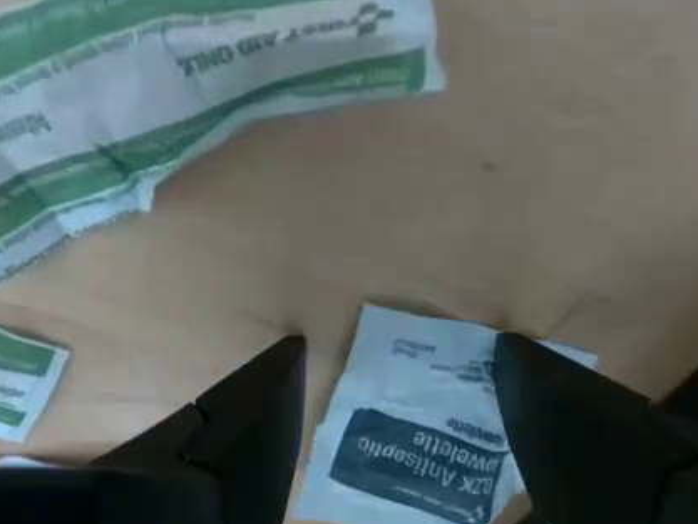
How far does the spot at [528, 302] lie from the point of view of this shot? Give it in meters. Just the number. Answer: 0.108
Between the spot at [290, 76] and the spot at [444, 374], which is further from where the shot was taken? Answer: spot at [444, 374]
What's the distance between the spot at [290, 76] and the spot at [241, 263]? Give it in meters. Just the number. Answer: 0.039
